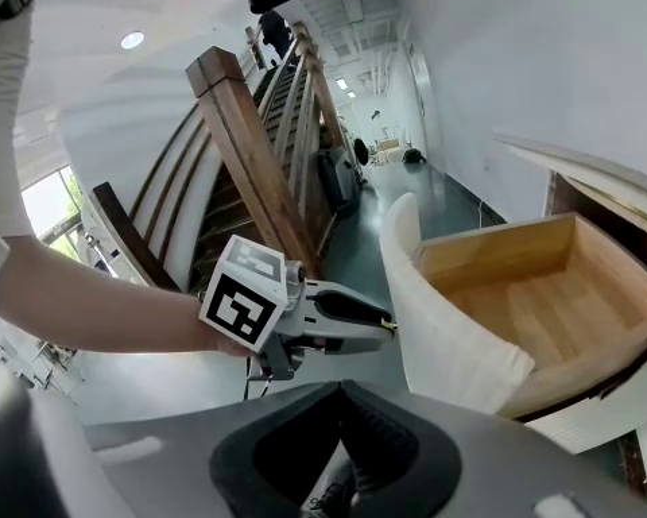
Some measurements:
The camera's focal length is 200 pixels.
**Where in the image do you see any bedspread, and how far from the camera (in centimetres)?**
The camera can't see the bedspread from here.

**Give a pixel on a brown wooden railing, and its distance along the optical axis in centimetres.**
(248, 139), 74 cm

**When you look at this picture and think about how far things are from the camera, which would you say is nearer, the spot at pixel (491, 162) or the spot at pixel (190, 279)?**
The spot at pixel (491, 162).

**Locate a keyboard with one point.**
The camera can't see the keyboard from here.

